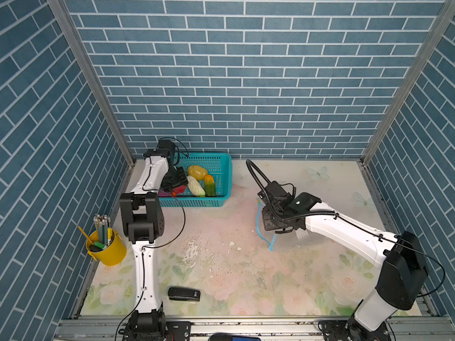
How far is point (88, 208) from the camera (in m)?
0.913
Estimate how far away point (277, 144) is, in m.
1.194
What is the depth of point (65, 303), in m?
0.803
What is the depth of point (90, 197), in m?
0.932
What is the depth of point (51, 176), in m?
0.734
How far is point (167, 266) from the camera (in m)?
0.892
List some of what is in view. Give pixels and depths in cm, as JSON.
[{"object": "clear zip top bag", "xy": [276, 240], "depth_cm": 81.1}, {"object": "orange green toy corn", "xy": [209, 183], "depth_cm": 108.0}, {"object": "black stapler", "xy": [175, 293], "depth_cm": 79.9}, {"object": "teal plastic basket", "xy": [219, 165], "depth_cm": 114.4}, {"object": "yellow pen cup", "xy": [115, 254], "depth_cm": 82.3}]
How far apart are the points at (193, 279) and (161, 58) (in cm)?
79.6
